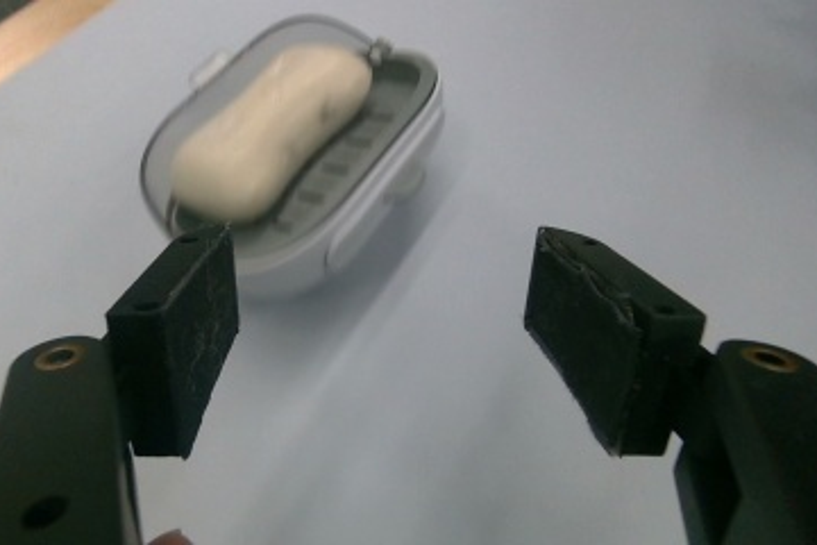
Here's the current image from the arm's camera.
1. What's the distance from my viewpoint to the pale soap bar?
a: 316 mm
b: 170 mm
b: 170 mm
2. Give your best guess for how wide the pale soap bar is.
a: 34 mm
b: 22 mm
a: 34 mm
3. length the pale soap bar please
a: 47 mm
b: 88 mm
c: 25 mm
b: 88 mm
